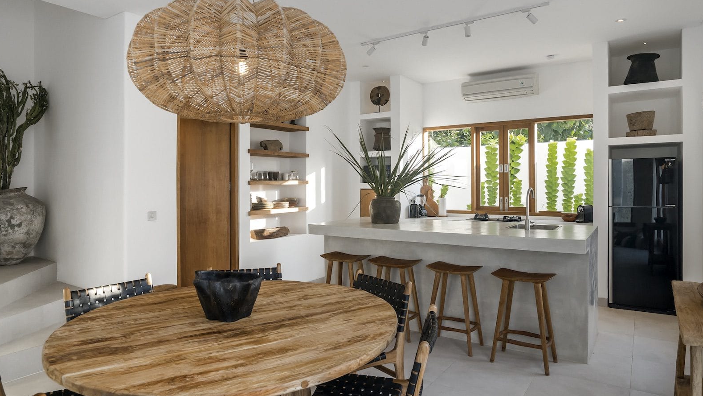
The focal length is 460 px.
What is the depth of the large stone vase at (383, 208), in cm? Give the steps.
Edges: (370, 210), (400, 210)
Real span ≈ 26.7 cm
Apparent span = 400 − 370 = 30 px
Depth = focal length × real span ÷ apparent span = 460 × 26.7 ÷ 30 = 409.4 cm
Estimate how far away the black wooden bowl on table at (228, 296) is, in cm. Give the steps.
Edges: (193, 282), (261, 281)
Real span ≈ 27.0 cm
Apparent span = √((261 − 193)² + (282 − 281)²) = 68 px
Depth = focal length × real span ÷ apparent span = 460 × 27.0 ÷ 68 = 182.6 cm
